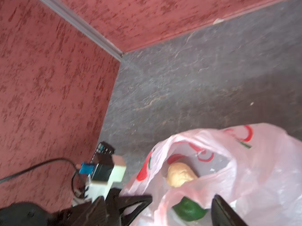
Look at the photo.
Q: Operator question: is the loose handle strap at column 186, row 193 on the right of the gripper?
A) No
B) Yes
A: B)
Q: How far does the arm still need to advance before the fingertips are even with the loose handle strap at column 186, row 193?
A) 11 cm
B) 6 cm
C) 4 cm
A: B)
